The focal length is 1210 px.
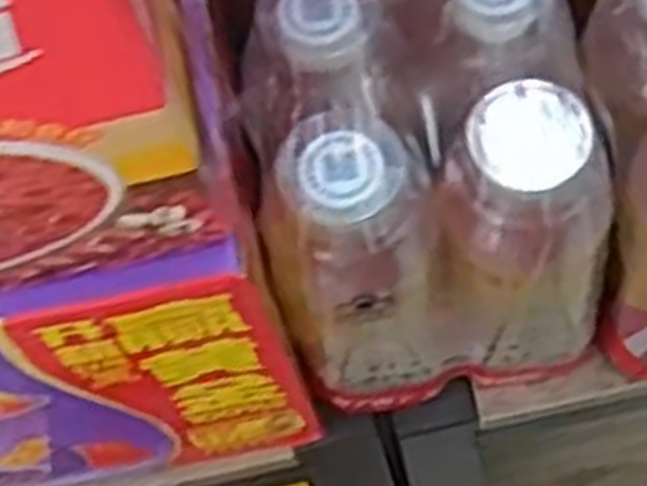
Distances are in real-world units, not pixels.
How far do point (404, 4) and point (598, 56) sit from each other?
77 millimetres

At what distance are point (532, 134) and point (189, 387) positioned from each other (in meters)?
0.165

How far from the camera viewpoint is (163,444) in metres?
0.530

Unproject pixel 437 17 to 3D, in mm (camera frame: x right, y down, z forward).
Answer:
(42, -83, 441)

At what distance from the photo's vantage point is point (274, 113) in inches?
17.04

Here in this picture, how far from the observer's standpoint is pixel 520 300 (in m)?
0.470

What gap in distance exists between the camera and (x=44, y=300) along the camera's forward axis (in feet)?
1.260

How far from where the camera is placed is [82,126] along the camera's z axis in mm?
302

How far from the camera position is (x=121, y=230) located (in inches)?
14.08

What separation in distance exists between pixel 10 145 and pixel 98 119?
0.075 feet

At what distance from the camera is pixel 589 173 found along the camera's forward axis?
41.5 cm

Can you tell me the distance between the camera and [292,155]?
1.353 ft

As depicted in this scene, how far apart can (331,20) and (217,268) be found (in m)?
0.109

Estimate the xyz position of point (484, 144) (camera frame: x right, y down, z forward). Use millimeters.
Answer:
(55, -34, 409)

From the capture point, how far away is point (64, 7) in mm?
256

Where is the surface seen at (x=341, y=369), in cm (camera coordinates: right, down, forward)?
(0.8, 5.2, 50.1)
